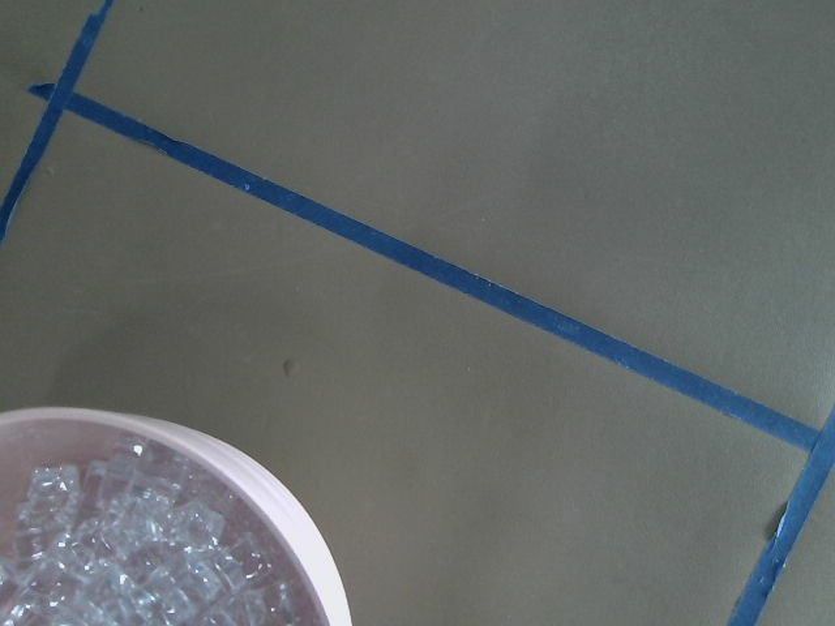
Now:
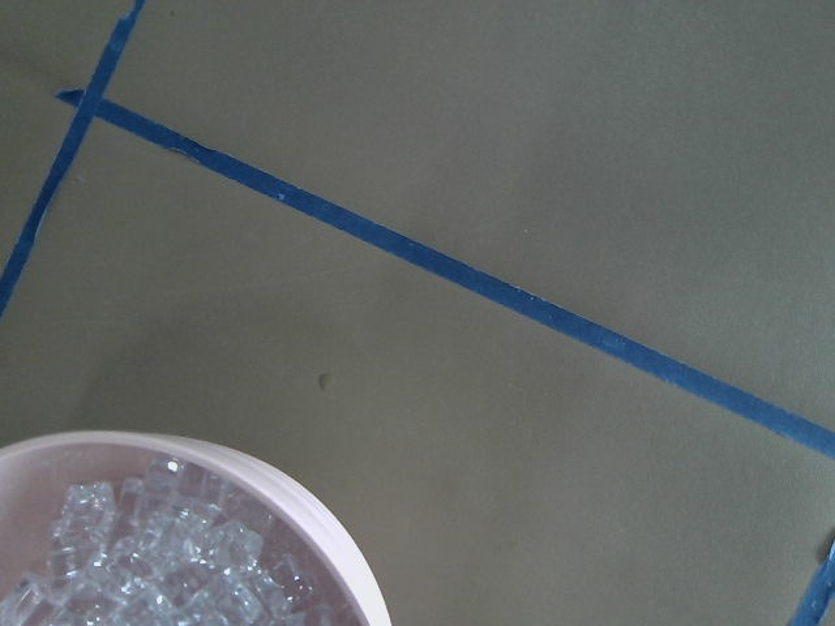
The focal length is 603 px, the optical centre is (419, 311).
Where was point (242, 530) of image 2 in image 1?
[203, 509]
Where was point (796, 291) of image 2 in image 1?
[743, 276]
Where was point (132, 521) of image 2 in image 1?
[96, 502]
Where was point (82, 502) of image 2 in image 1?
[48, 484]
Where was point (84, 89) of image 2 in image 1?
[55, 83]
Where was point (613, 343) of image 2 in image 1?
[568, 328]
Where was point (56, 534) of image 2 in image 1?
[22, 516]
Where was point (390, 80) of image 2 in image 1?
[353, 73]
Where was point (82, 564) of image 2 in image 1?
[48, 545]
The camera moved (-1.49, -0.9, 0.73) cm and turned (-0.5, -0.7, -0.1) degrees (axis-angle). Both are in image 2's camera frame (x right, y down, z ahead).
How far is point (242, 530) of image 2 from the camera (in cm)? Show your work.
Same point in image 1: (203, 509)
Lens distortion: small
Corrected for the turn = (203, 509) rotated by (0.5, 0.7, 0.1) degrees = (212, 502)
Parallax in x = 212 - 242 = -30 px
Pixels from centre = 212 - 419 = -207 px
Depth = (focal length * move right - pixels from centre * move ahead) / parallax = (603 * (-1.49) - (-207) * 0.73) / (-30) = (-898.47 - (-151.11)) / (-30) = -747.36 / (-30) = 24.9 cm
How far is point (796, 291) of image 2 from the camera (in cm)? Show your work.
Same point in image 1: (743, 276)
Lens distortion: small
Corrected for the turn = (743, 276) rotated by (0.5, 0.7, 0.1) degrees = (753, 271)
Parallax in x = 753 - 796 = -43 px
Pixels from centre = 753 - 419 = 334 px
Depth = (focal length * move right - pixels from centre * move ahead) / parallax = (603 * (-1.49) - 334 * 0.73) / (-43) = (-898.47 - 243.82) / (-43) = -1142.29 / (-43) = 26.6 cm
